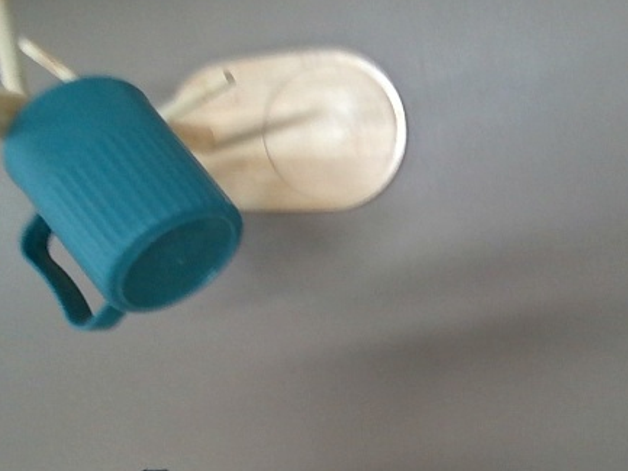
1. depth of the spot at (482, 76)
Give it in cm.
47.6 cm
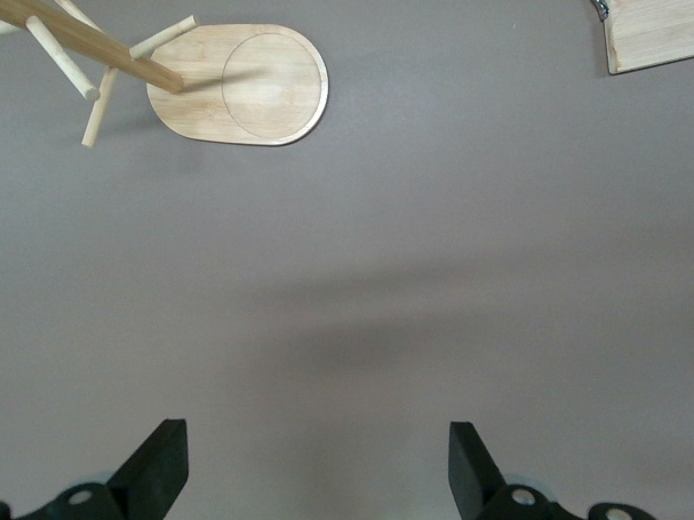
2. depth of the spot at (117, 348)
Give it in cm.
60.8 cm
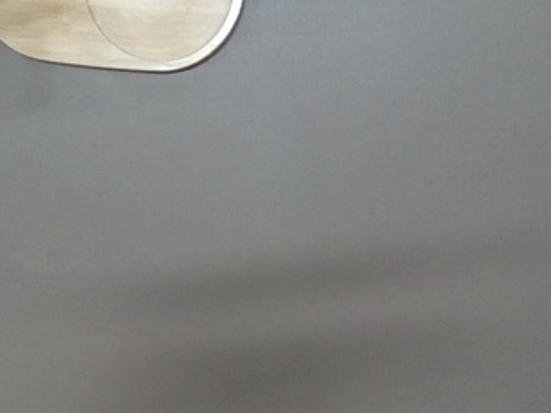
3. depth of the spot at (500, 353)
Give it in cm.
57.5 cm
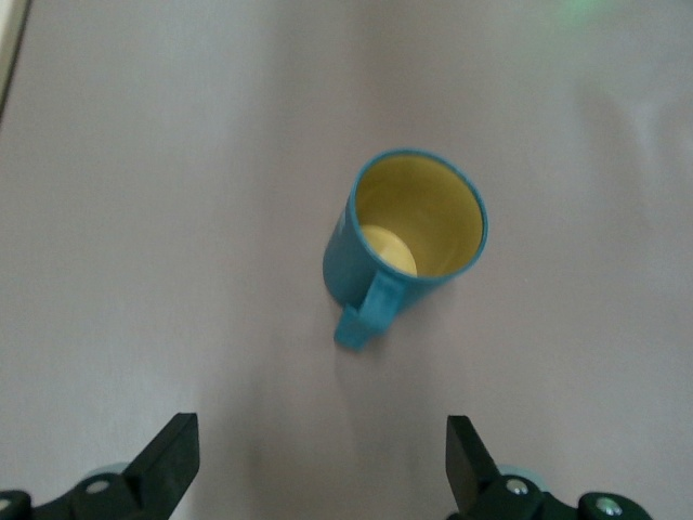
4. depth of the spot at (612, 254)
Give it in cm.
38.2 cm
